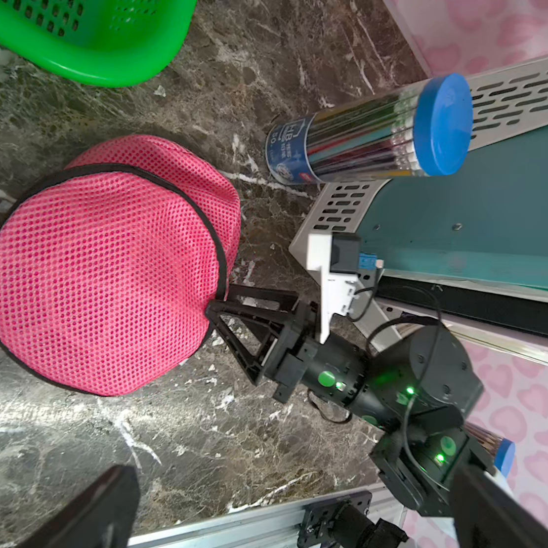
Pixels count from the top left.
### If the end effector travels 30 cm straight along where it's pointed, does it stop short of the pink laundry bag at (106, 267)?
no

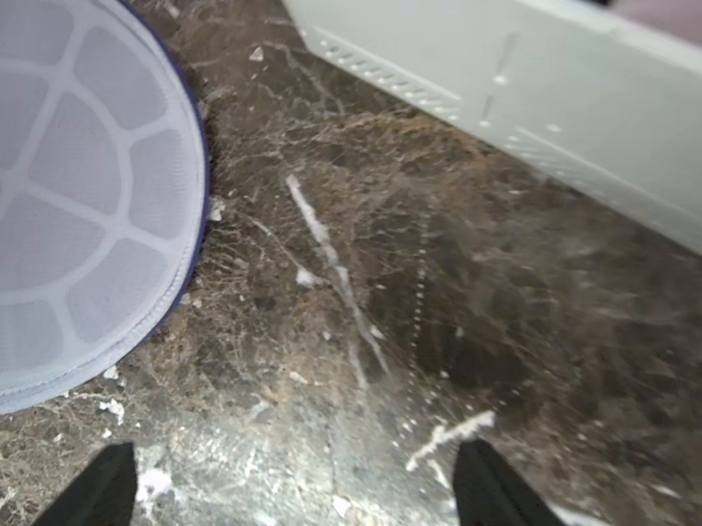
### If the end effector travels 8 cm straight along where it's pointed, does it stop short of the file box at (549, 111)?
no

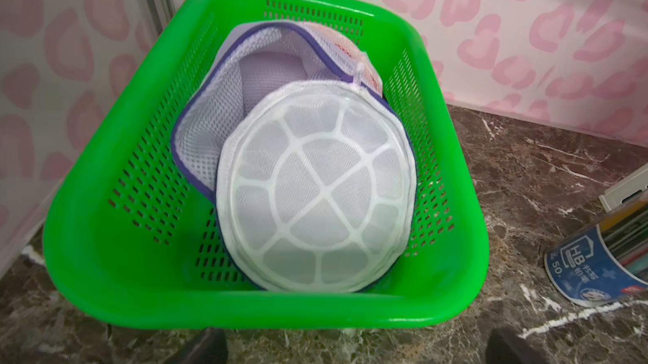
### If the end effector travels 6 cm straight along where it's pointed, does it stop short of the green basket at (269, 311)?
no

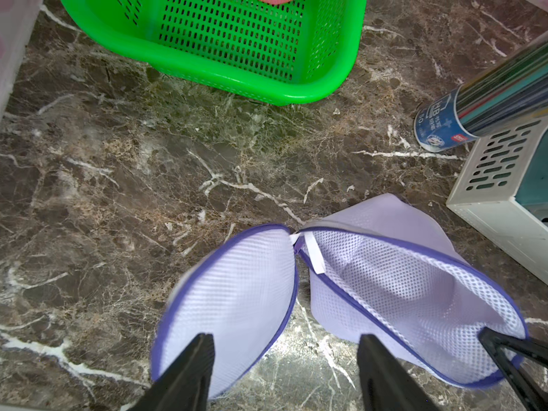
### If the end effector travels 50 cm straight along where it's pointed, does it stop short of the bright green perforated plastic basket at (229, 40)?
no

